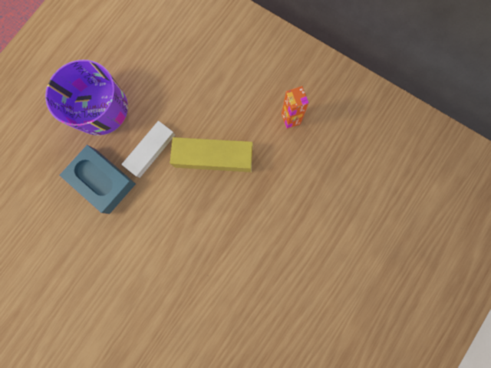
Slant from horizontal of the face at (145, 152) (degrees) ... 0
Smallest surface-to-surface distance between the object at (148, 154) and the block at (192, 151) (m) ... 0.012
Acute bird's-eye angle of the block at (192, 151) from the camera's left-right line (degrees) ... 4
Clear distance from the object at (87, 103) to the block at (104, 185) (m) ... 0.021
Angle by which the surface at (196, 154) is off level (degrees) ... 0
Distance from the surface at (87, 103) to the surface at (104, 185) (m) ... 0.158
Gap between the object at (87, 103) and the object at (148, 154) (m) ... 0.054
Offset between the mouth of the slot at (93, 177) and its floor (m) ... 0.010
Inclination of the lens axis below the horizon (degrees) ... 81
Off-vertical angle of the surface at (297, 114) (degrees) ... 0
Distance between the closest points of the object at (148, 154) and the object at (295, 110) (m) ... 0.185
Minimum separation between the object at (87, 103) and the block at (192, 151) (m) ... 0.101
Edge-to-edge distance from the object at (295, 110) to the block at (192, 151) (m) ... 0.065
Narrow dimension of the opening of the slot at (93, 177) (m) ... 0.033
